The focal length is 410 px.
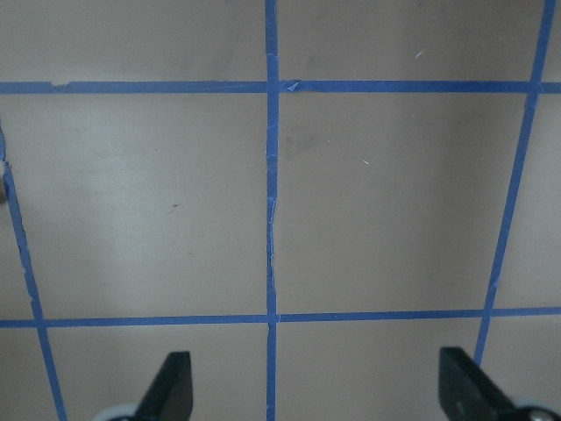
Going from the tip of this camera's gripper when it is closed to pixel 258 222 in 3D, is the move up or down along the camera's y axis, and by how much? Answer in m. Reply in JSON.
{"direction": "up", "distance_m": 0.048}

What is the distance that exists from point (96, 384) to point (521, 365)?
484 millimetres

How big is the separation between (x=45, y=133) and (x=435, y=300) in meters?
0.414

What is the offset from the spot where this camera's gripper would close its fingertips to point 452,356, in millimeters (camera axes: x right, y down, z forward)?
(45, -10, -25)

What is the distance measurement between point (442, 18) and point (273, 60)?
5.77 inches

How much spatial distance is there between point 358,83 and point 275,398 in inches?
13.93

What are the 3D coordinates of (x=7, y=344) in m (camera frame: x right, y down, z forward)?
(-0.290, 0.140, 0.428)

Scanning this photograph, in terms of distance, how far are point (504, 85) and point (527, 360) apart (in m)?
0.316

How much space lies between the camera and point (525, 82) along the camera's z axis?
36.3 centimetres

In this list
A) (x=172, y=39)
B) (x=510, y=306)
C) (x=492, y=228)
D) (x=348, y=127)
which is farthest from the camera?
(x=510, y=306)

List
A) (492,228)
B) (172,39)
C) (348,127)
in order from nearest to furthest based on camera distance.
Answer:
(172,39) → (348,127) → (492,228)

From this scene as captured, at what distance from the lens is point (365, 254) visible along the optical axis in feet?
1.355

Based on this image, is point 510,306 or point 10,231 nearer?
point 10,231

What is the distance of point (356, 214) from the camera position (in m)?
0.398

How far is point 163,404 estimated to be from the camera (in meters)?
0.111

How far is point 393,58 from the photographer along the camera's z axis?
351 millimetres

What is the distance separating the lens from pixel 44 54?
0.337 m

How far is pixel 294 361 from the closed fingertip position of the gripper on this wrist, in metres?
0.312

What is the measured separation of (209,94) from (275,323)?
242mm

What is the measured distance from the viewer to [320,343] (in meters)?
0.446

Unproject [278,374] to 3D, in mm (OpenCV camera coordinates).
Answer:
(-4, 182, 457)

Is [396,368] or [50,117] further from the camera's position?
[396,368]

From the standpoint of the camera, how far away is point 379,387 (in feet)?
1.543

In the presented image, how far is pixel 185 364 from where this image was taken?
0.136 metres

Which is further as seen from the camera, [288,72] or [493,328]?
[493,328]

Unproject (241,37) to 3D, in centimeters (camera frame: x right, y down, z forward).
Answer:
(-3.4, -14.6, 33.9)

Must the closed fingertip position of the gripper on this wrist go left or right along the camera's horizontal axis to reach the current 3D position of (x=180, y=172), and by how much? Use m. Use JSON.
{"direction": "left", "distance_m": 0.106}
